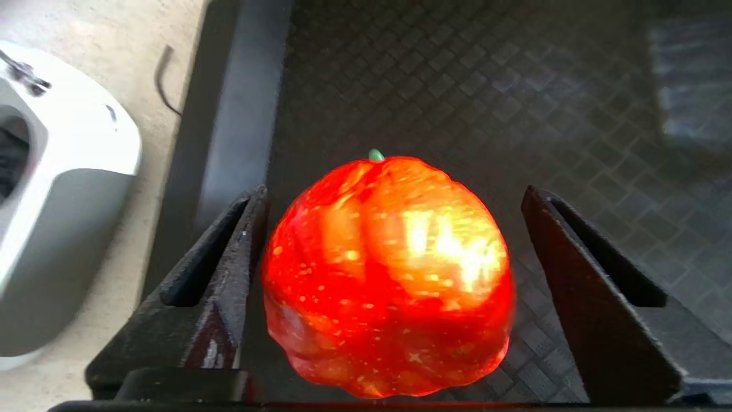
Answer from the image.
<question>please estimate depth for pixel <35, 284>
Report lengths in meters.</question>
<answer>roughly 0.186 meters</answer>
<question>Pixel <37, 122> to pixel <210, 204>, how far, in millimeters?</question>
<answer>roughly 95 millimeters</answer>
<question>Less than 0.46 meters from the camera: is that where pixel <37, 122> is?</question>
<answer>yes</answer>
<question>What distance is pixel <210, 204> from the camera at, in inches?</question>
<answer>roughly 7.6 inches</answer>
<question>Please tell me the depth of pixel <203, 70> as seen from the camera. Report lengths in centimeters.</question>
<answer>roughly 21.0 centimeters</answer>
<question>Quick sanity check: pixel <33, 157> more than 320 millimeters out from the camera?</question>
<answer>no</answer>
